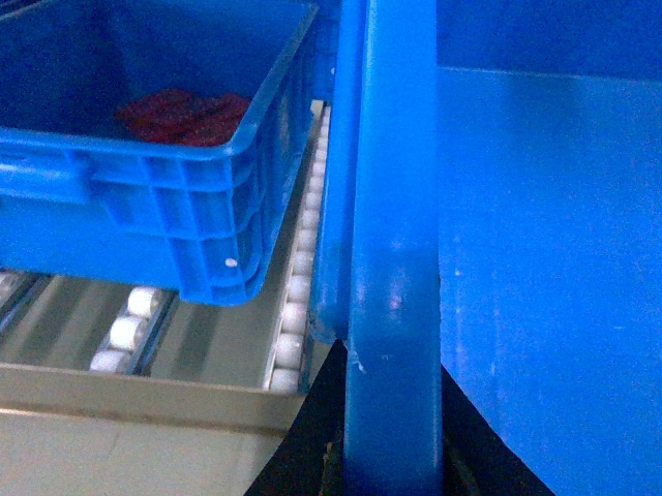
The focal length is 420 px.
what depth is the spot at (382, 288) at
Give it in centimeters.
7 cm.
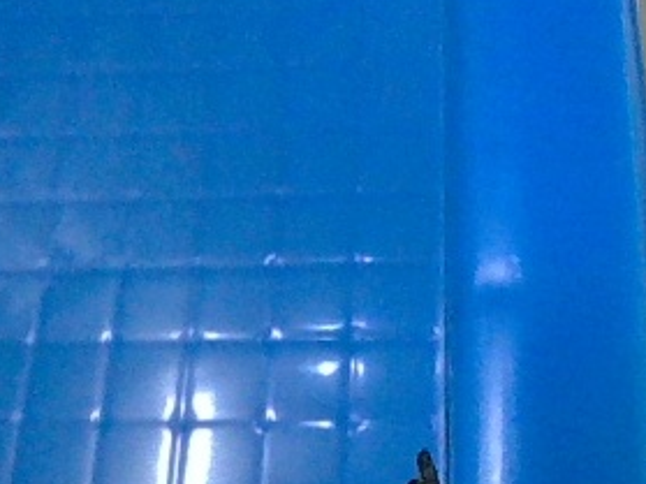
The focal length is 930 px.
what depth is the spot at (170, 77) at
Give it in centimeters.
28 cm.
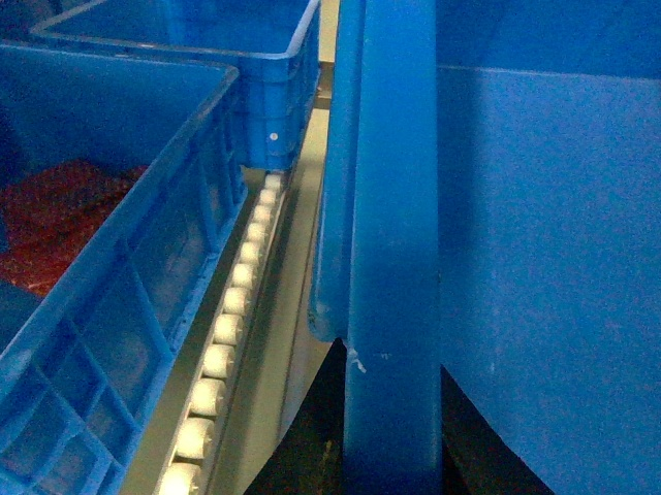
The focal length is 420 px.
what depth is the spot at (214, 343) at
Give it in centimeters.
41 cm.
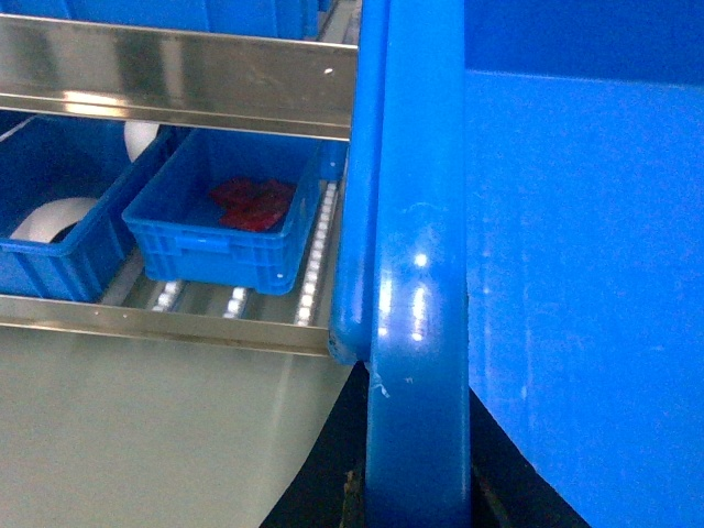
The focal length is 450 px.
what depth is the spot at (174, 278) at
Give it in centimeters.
92 cm.
